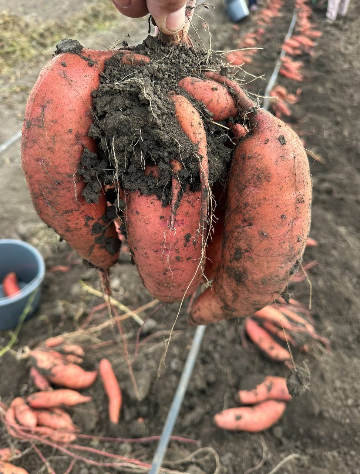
1. need distance the sweet potato at column 259, row 216 to pixel column 256, row 159
Say it as you would aloud.
Six centimetres
2. Is it more than 90 centimetres from the camera to the sweet potato at column 259, row 216? Answer yes or no.
No
3. Estimate the distance that separates the cluster of sweet potato at column 192, row 219 and pixel column 105, row 138. Say it as you would aloud.
Twelve centimetres
4. Give me the range from the camera to the cluster of sweet potato at column 192, row 219. Say it as you would aloud.
Forty-three centimetres
5. Camera distance of the clump of dark soil at column 148, row 125? Say it as you would aloud.
Forty centimetres
6. In this picture, how far from the camera is pixel column 249, row 289? Say it as you would aloud.
Forty-seven centimetres
7. Guess how far pixel column 256, row 159 is from the lens. Say it as you would aloud.
Forty-two centimetres
8. I need to know: is pixel column 93, row 98 over 20 centimetres from the camera? Answer yes or no.
Yes
